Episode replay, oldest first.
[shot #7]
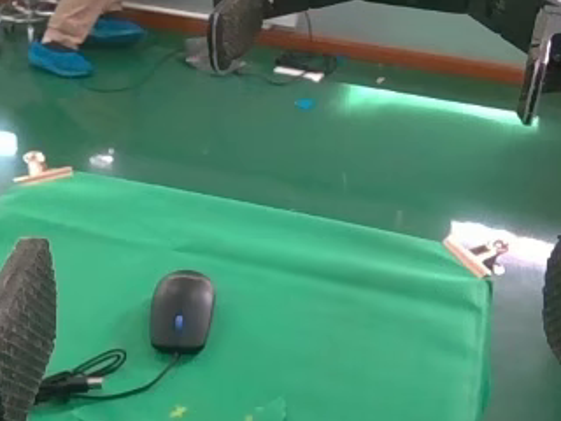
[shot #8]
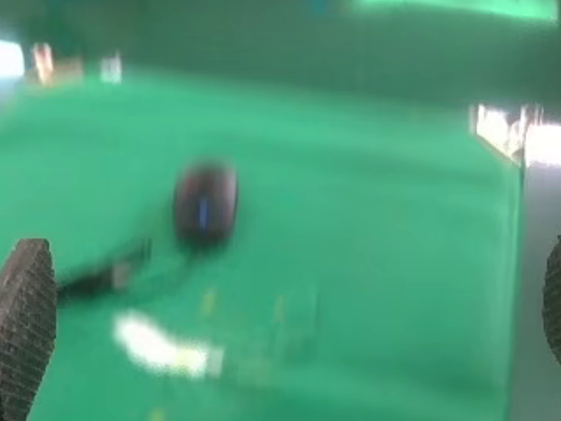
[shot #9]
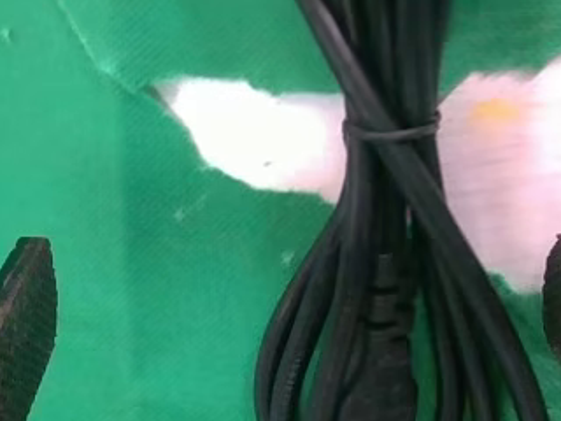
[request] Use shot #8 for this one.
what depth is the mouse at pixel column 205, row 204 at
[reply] The mouse at pixel column 205, row 204 is at a depth of 0.71 m.
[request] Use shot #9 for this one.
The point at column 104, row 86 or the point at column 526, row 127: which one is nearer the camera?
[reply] Between the point at column 104, row 86 and the point at column 526, row 127, the one more in the foreground is the point at column 526, row 127.
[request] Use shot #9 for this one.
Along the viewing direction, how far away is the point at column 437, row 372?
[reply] Along the camera's viewing axis, the point at column 437, row 372 is 0.18 m out.
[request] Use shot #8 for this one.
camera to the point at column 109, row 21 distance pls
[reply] From the lens, the point at column 109, row 21 is about 2.88 m away.
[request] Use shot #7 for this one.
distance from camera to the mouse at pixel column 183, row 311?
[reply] The distance from the camera to the mouse at pixel column 183, row 311 comes out to 0.73 m.
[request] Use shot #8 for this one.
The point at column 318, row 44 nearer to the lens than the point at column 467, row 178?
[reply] No
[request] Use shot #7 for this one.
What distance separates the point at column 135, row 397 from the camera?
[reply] The point at column 135, row 397 has a depth from the camera of 0.67 m.
